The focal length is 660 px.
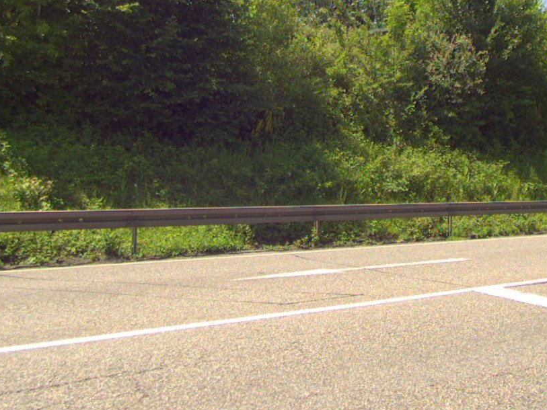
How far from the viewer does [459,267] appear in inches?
393

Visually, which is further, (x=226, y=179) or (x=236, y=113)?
(x=236, y=113)

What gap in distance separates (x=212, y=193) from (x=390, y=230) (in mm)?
4498

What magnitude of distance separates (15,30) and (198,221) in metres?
5.45

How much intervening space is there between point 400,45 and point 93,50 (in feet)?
35.0

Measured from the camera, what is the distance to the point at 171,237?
12.0m

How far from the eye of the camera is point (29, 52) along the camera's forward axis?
1356 centimetres

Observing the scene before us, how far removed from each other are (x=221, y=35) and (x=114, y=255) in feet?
21.8

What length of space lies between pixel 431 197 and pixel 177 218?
853cm

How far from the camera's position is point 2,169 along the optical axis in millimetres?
12543

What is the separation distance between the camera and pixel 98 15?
1385 centimetres

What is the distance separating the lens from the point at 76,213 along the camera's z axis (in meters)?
10.9

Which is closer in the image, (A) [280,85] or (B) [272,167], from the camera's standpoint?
(B) [272,167]

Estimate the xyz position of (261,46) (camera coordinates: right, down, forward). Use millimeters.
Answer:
(-369, -4448, 18986)

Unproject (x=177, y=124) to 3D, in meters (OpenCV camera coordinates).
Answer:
(-2.42, -1.95, 16.59)

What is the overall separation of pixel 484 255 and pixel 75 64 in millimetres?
9504

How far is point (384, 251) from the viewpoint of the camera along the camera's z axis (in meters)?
12.0

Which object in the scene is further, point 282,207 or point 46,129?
point 46,129

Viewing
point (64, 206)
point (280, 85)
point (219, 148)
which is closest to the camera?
point (64, 206)

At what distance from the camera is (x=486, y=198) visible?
16.7 meters

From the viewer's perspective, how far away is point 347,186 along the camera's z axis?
16512mm

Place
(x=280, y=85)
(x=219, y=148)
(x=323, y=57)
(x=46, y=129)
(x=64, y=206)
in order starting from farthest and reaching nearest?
(x=323, y=57), (x=280, y=85), (x=219, y=148), (x=46, y=129), (x=64, y=206)

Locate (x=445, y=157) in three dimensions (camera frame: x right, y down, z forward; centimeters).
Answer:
(511, -138, 1996)
